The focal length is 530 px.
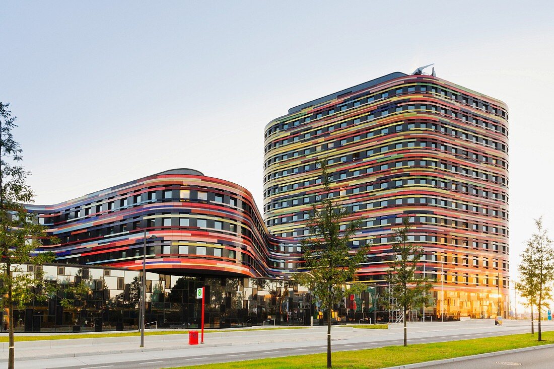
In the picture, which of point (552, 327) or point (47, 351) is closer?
point (47, 351)

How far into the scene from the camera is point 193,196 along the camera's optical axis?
2302 inches

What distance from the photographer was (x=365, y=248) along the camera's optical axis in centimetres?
2364

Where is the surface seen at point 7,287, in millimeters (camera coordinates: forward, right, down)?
(17781, -9117, 3490)

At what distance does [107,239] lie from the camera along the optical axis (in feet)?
214

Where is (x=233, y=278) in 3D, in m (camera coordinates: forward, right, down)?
(62.19, -5.15, 11.13)

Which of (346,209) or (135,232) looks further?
(135,232)

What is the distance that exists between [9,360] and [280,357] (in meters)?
12.8

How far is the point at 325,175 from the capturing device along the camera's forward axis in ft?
82.5

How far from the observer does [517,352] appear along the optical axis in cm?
2995

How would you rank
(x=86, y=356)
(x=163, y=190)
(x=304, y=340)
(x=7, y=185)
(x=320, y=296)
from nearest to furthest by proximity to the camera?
(x=7, y=185)
(x=320, y=296)
(x=86, y=356)
(x=304, y=340)
(x=163, y=190)

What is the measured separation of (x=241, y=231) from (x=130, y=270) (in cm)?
1402

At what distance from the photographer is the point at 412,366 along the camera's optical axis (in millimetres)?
22328

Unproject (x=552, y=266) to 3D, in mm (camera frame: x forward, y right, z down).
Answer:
(40906, 21404, 6345)

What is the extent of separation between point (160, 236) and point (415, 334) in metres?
28.5

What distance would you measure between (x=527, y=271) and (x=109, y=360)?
31.7 meters

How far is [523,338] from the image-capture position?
40188mm

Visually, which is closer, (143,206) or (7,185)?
(7,185)

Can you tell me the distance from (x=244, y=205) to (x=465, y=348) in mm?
36963

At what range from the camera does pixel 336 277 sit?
23.3 metres

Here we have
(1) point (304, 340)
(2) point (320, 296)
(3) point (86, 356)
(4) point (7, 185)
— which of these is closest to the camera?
(4) point (7, 185)

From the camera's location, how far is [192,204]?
5812cm

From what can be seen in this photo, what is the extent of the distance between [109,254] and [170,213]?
40.1 ft
